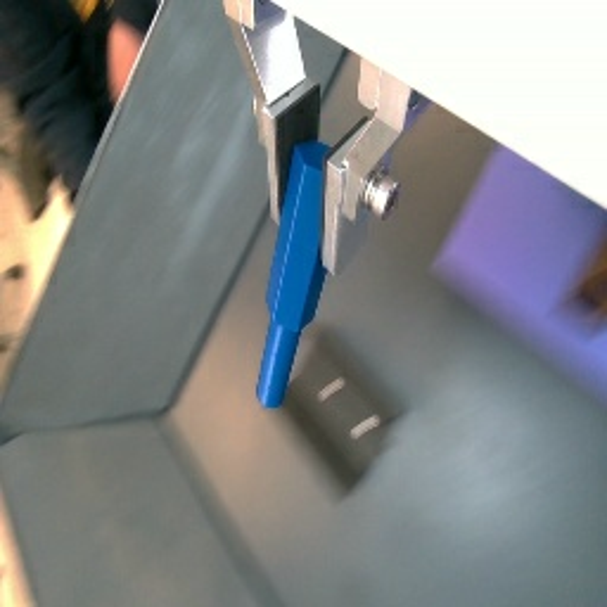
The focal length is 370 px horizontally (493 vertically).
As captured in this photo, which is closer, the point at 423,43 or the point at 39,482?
the point at 423,43

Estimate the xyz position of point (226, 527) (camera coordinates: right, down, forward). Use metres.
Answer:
(-0.092, 0.221, 0.482)

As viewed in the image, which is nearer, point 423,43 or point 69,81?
point 423,43

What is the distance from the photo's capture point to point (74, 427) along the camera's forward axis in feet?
1.750

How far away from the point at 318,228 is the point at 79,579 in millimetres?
472

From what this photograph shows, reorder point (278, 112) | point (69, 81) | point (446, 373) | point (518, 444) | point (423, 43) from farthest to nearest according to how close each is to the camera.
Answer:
1. point (69, 81)
2. point (446, 373)
3. point (518, 444)
4. point (278, 112)
5. point (423, 43)

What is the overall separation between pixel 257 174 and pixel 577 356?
38.6 centimetres

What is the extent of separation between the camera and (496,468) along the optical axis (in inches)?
13.84

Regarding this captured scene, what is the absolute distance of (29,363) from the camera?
0.507 m

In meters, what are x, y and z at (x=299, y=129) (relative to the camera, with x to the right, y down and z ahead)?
(0.001, -0.047, 0.134)

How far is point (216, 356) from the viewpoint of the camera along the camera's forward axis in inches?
20.76

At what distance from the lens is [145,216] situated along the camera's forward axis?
49.5 cm

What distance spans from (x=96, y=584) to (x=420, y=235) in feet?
1.580

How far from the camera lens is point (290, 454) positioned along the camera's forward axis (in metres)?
0.454

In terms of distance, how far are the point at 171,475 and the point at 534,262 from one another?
0.471 meters

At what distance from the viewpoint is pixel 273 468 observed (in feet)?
1.514

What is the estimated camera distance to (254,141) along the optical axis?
496 mm

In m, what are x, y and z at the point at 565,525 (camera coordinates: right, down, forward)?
(0.236, 0.146, 0.322)

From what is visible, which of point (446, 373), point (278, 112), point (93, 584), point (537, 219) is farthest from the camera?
point (93, 584)

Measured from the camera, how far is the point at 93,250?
49.4 cm

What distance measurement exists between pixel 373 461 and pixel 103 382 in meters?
0.385

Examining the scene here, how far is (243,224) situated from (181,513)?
0.301 meters

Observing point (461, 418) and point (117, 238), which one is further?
point (117, 238)
